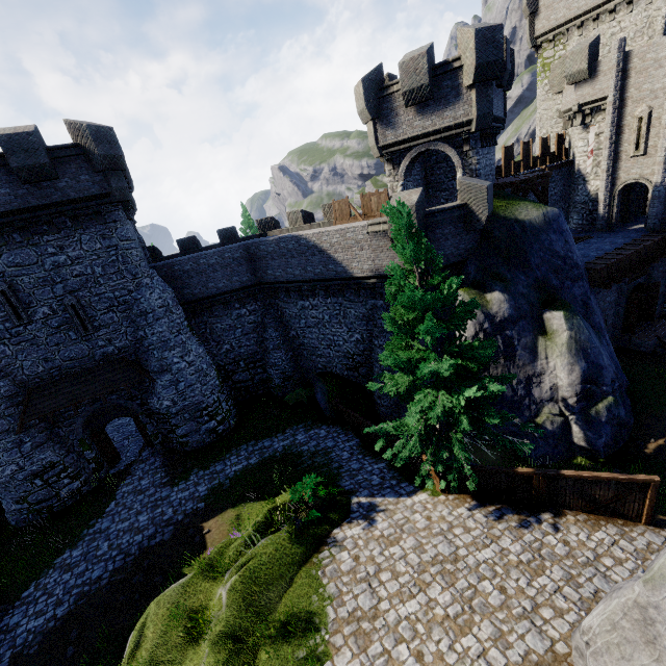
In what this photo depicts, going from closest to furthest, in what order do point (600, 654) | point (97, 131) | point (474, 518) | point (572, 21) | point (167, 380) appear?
point (600, 654) → point (474, 518) → point (97, 131) → point (167, 380) → point (572, 21)

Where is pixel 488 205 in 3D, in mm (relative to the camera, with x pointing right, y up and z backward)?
(6763, 5542, -14477)

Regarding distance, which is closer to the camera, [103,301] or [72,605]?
[72,605]

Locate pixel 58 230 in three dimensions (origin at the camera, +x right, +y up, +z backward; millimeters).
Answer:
(-12905, 4824, -15672)

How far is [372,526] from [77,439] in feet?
55.3

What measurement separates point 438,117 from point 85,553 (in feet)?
84.4

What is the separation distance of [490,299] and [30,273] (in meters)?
21.3

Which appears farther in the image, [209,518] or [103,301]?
[103,301]

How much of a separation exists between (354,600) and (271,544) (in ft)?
9.54

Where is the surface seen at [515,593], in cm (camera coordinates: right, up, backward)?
(472, -673, -860)

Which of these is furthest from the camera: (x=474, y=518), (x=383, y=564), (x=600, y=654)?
(x=474, y=518)

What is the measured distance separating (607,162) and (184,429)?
105 ft

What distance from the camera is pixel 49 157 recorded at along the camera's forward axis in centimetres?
1440

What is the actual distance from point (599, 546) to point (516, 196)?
15.9 meters

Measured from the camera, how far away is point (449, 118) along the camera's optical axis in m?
15.8

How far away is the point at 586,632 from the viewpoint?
634cm

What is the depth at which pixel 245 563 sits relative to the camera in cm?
978

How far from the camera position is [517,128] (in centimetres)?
7556

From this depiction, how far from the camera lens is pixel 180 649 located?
8562 mm

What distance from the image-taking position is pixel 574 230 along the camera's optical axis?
84.3ft

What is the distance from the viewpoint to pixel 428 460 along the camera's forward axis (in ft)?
37.5

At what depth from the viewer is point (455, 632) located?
25.9ft
